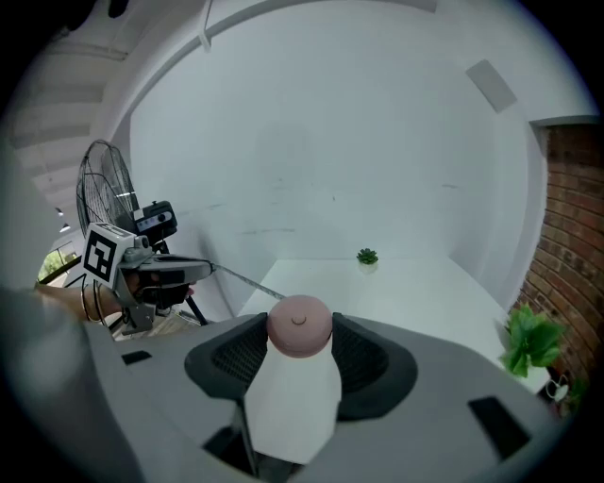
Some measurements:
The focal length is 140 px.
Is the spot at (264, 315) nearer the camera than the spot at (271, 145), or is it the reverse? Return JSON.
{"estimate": "spot at (264, 315)"}
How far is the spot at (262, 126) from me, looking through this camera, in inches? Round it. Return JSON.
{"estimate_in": 17}
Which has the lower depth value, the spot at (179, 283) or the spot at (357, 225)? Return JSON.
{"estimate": "spot at (179, 283)"}
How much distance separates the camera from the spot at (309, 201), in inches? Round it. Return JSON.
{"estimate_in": 21}
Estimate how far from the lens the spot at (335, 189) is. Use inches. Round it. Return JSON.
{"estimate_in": 19}
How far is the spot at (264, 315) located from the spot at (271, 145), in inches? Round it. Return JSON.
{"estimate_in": 22}
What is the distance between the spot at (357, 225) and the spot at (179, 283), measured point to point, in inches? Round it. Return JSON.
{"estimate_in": 21}
